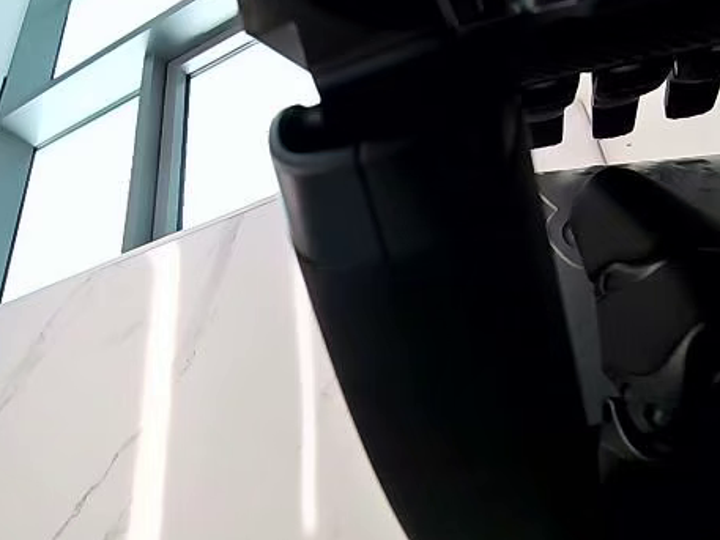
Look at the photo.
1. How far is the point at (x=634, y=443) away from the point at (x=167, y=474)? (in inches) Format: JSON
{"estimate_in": 22.2}
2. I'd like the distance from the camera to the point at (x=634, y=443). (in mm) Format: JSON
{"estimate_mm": 85}
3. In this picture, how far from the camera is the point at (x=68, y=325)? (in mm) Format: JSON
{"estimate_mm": 746}
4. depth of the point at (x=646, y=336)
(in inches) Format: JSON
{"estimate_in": 3.7}
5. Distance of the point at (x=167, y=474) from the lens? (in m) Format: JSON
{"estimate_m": 0.543}
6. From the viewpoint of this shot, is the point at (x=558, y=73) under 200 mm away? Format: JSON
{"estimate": true}
